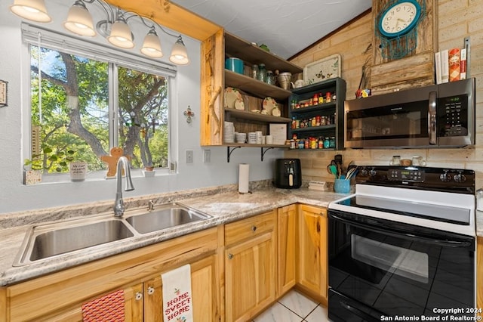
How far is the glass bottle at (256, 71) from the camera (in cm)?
216.2
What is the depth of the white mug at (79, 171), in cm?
135.9
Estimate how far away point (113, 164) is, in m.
1.51
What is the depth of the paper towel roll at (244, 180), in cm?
211.5
